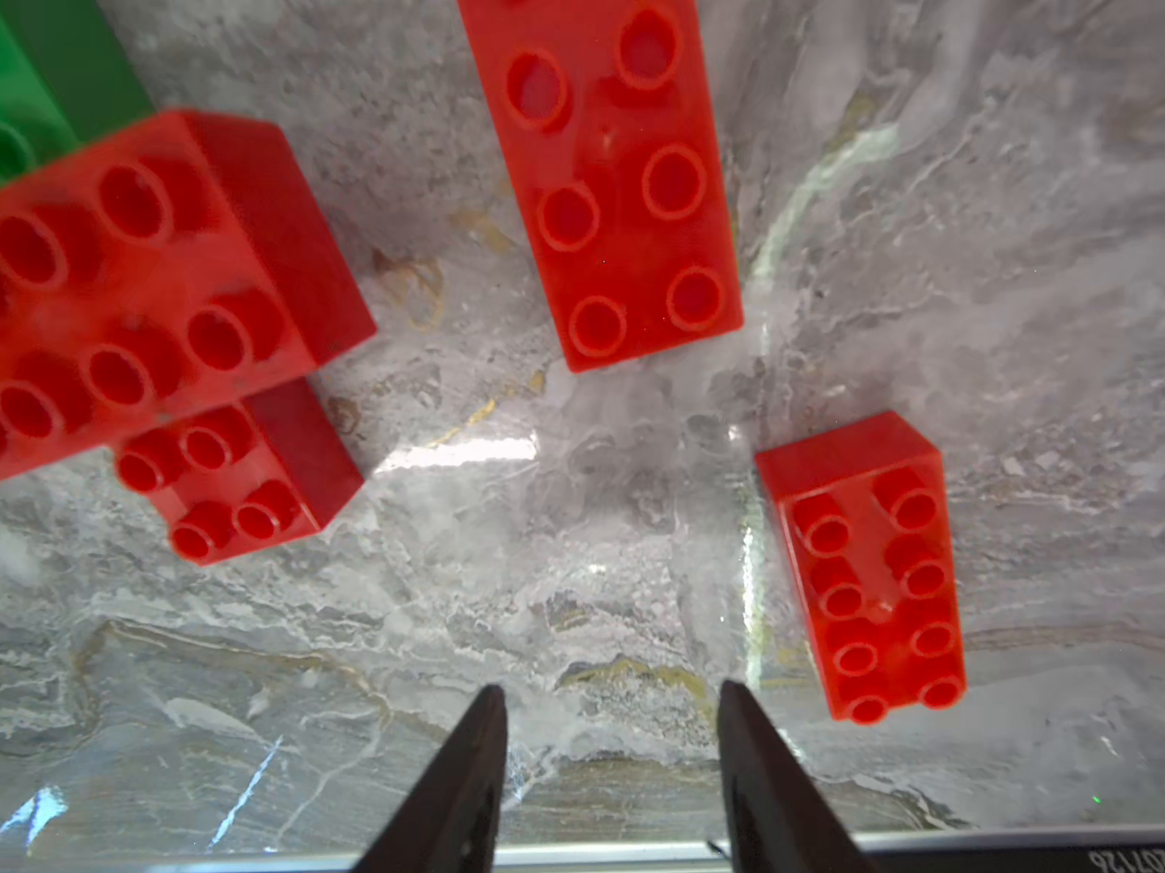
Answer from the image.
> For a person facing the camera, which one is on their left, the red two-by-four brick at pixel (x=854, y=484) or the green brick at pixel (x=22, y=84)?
The red two-by-four brick.
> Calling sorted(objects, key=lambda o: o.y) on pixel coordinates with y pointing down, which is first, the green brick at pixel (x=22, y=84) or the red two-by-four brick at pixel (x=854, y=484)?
The green brick.
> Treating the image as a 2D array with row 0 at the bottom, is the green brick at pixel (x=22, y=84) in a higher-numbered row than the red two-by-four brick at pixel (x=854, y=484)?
Yes.
